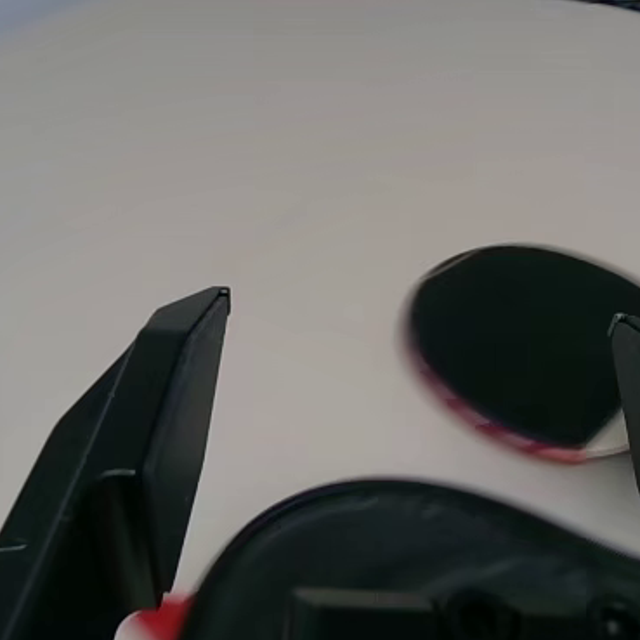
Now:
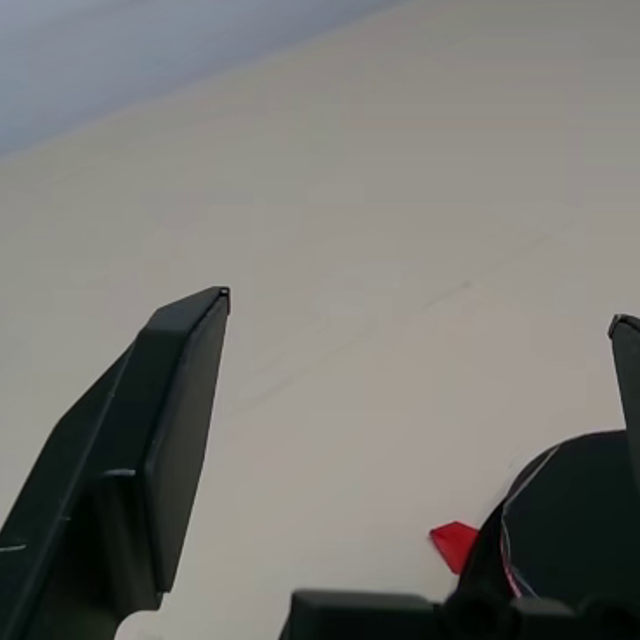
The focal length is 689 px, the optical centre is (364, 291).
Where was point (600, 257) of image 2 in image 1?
[330, 248]
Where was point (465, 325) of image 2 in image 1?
hidden
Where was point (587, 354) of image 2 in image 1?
[318, 361]
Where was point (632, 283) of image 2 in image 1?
[363, 273]
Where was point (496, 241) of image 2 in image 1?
[218, 245]
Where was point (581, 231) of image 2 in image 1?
[309, 222]
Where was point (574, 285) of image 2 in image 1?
[303, 283]
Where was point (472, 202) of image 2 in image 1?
[190, 203]
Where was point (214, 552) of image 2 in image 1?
out of view
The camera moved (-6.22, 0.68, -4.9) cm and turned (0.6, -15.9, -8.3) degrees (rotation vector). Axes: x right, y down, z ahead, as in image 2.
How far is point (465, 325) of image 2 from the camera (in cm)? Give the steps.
In image 1: hidden, so can't triangulate
Estimated depth ≈ 45.0 cm
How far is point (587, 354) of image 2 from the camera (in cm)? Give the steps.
In image 1: (318, 361)
Lens distortion: small
Without the rotation = (318, 361) rotated by (-0.6, 15.9, 8.3) degrees = (500, 376)
Parallax in x = 500 − 587 = -87 px
Pixels from centre = 500 − 364 = 136 px
Depth = (focal length × move right − pixels from centre × move ahead) / parallax = (689 × (-6.22) − 136 × (-4.9)) / (-87) = (-4285.58 − (-666.4)) / (-87) = -3619.18 / (-87) = 41.6 cm
